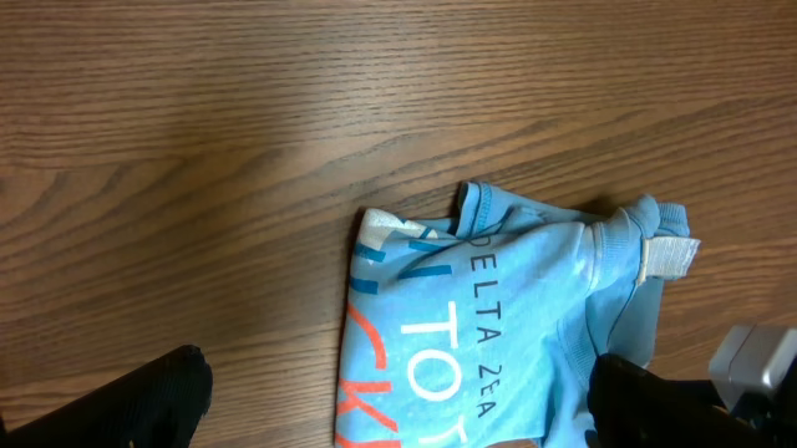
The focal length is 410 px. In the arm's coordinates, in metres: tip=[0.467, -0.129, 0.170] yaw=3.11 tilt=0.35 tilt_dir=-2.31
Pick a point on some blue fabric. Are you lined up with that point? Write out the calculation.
Blue fabric: pixel (496, 294)
Going straight down, the gripper lands at: (334, 226)
Gap right in the image ≈ 0.094 m
Gap up in the image ≈ -0.037 m
Image right, in the arm's axes = (cos(yaw), sin(yaw)) = (cos(3.11), sin(3.11)) = (-1.000, 0.032)
Image up, in the arm's axes = (-sin(yaw), cos(yaw)) = (-0.032, -1.000)
Move = gap right × image right + gap up × image up = 0.094 × (-1.000, 0.032) + (-0.037) × (-0.032, -1.000) = (-0.093, 0.040) m
New position = tip + move = (0.467, -0.129) + (-0.093, 0.040) = (0.374, -0.089) m
Length of the move = √((-0.093)² + 0.040²) = 0.101 m
Lined up (within 0.02 m)? 0.101 ≥ 0.02, so no
